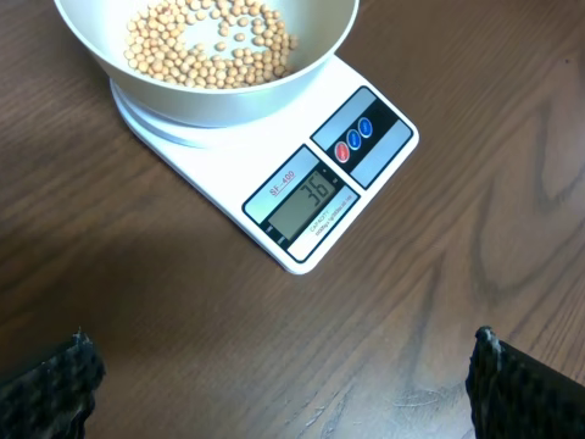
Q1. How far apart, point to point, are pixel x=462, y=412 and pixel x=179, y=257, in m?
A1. Approximately 0.210 m.

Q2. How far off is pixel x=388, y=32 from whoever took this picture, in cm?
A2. Approximately 35.8 cm.

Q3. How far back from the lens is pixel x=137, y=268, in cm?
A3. Approximately 25.6 cm.

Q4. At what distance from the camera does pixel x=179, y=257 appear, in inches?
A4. Approximately 10.3 in.

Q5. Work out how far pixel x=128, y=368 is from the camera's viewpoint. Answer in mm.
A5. Approximately 236 mm.

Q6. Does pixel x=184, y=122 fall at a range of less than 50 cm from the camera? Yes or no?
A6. Yes.

